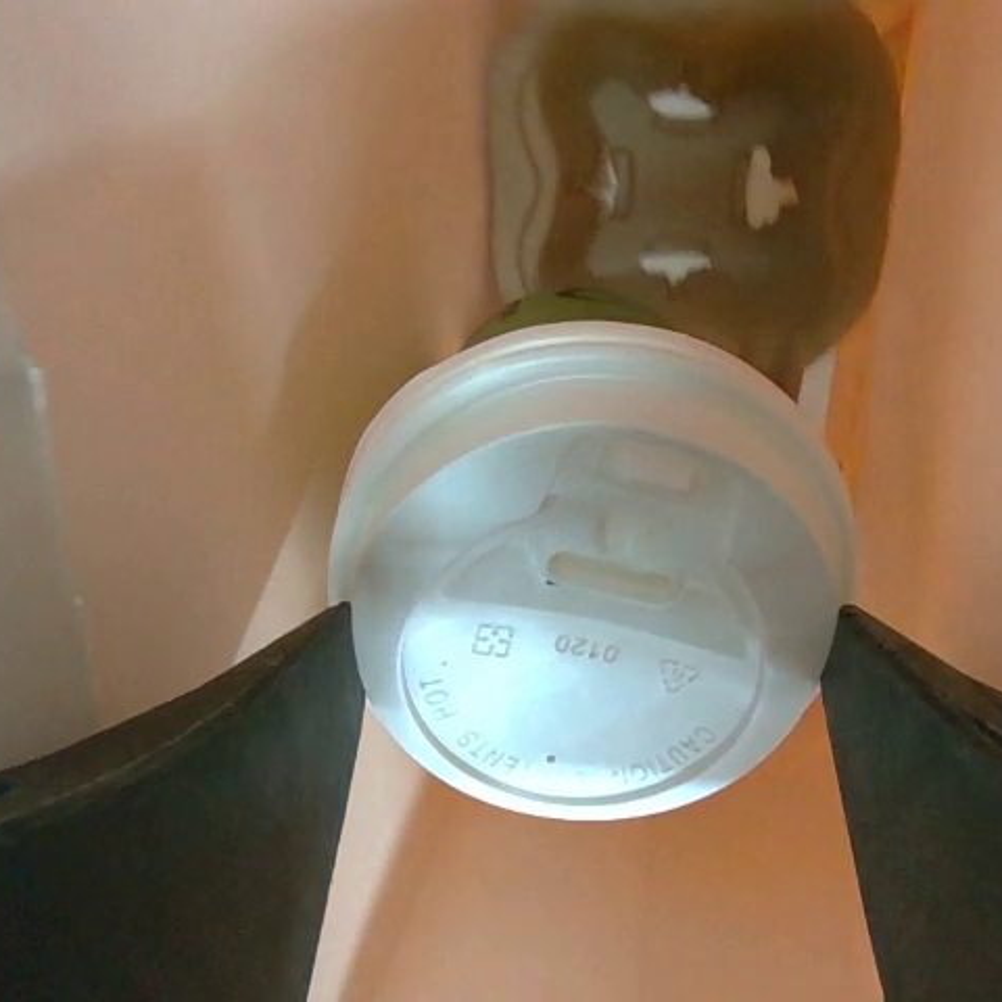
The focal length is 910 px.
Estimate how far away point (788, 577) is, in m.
0.13
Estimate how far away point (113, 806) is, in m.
0.07
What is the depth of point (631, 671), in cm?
13.8
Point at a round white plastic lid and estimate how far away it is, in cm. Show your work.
Pixel: (591, 547)
Edge pixels: (345, 488), (827, 649)
Span in the image = √((827 − 345)² + (649 − 488)²) = 508 px
Physical span ≈ 7.4 cm
Depth = focal length × physical span / span in the image = 910 × 7.4 / 508 = 13.3 cm
